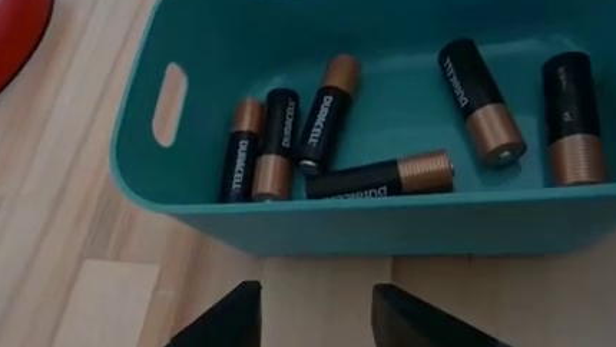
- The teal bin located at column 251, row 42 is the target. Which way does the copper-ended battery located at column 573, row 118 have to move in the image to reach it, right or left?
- left
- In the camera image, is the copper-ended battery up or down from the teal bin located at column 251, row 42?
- down
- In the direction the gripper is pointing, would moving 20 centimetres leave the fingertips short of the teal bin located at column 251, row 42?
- no
